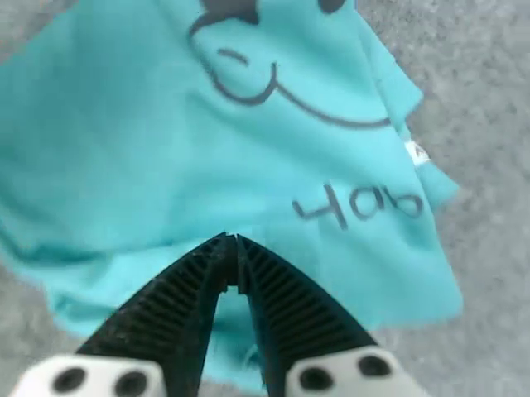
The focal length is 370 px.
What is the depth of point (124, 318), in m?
0.090
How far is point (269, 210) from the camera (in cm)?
14.7
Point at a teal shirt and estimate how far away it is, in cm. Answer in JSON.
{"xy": [166, 124], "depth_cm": 13.8}
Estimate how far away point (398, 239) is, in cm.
15.2
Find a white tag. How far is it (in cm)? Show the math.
Pixel: (418, 155)
Edge pixels: (411, 140), (423, 163)
Size in the image = √((423 - 411)² + (163 - 140)²) = 26 px
Real size ≈ 1.2 cm
Depth = focal length × real size / size in the image = 370 × 1.2 / 26 = 17.1 cm
